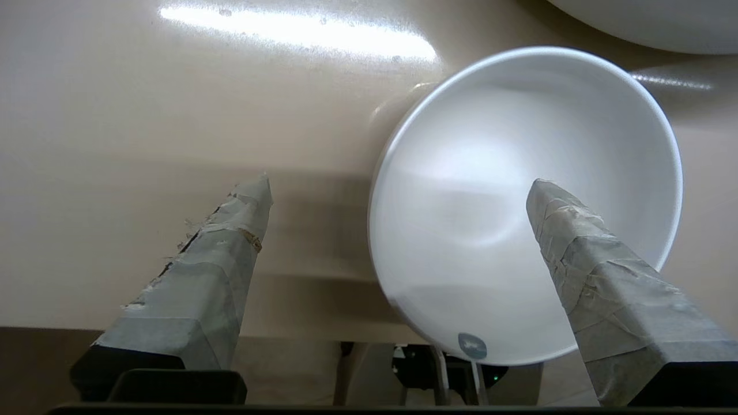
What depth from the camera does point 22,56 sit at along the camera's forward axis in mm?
151

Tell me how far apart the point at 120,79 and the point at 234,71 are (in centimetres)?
4.7

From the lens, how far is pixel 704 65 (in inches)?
7.25

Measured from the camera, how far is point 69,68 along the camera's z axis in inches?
6.09

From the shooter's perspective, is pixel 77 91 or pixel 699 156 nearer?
pixel 77 91

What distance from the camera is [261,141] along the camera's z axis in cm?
17.4

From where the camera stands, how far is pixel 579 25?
0.175 metres

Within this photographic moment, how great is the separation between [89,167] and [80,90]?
0.106 feet

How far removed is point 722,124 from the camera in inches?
7.57

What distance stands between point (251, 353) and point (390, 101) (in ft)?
4.038

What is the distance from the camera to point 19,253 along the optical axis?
170 mm

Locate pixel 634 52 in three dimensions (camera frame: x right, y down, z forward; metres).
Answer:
(0.129, -0.078, 0.180)

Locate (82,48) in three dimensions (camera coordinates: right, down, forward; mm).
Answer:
(-118, -68, 153)

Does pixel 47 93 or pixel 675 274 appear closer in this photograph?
pixel 47 93

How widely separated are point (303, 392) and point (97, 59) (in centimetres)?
131.6

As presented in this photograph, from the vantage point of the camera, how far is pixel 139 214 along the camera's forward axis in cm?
17.4

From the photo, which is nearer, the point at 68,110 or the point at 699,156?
the point at 68,110
